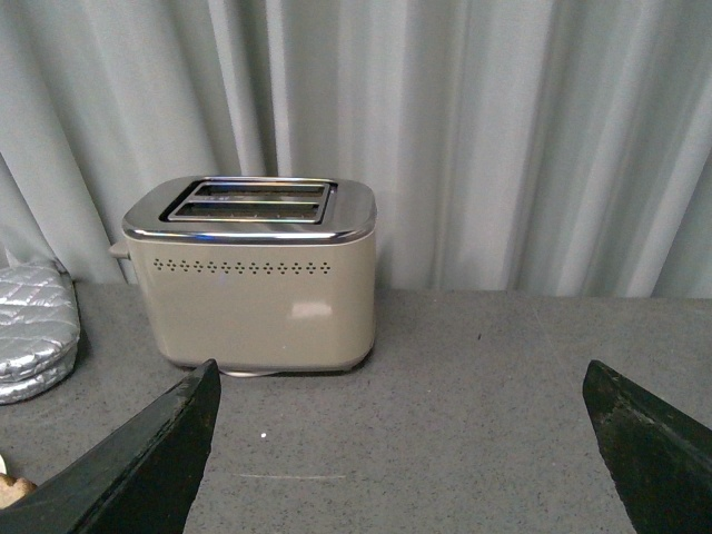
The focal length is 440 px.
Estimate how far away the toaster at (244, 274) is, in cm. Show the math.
Real size ~ 23.7 cm
Endpoints: (135, 273), (373, 277)
Size in pixels = sqrt((373 - 135)**2 + (277 - 273)**2) = 238 px
Distance from the camera = focal length * real size / size in pixels = 440 * 23.7 / 238 = 43.8 cm
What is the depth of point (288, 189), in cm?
50.1
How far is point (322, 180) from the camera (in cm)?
51.5
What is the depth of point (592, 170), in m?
0.56
